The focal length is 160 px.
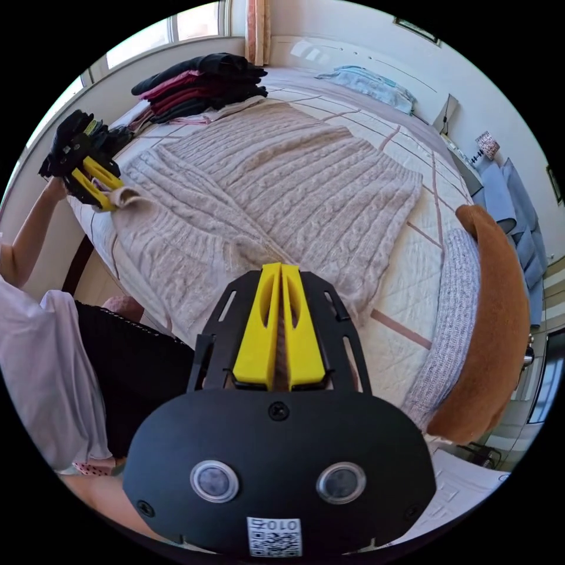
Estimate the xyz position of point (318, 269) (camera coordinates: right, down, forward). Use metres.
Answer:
(0.041, -0.022, 0.188)

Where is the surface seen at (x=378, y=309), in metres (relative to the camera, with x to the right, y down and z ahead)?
(0.126, 0.029, 0.196)

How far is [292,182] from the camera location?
8.89 inches

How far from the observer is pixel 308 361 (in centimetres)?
6.5

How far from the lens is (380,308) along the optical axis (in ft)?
0.65

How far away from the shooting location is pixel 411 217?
0.25 m

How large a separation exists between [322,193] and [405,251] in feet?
0.54

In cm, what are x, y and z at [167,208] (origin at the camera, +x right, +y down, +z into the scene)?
(-17.3, -11.9, 19.5)

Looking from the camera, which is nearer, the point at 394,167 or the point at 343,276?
the point at 343,276

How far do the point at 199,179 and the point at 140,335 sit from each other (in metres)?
0.32

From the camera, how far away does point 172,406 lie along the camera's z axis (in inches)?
1.66

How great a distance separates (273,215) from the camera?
8.18 inches

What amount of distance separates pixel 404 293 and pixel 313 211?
0.18 m

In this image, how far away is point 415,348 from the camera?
181 mm

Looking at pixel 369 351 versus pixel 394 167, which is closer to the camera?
pixel 369 351

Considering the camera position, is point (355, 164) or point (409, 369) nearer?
point (409, 369)

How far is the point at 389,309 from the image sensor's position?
19.7 centimetres

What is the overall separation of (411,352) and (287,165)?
349mm

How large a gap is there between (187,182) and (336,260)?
255mm

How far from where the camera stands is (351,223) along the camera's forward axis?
0.21 metres
